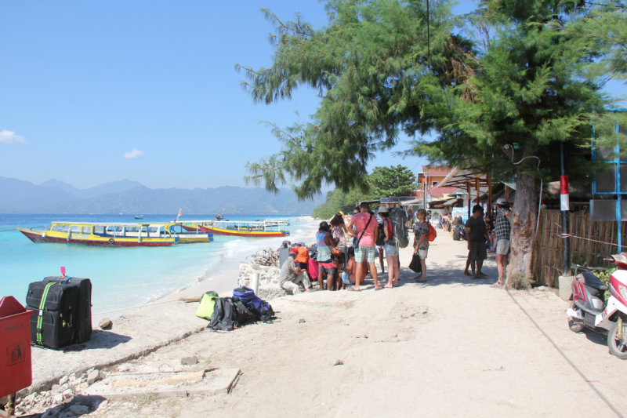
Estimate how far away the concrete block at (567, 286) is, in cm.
609.8
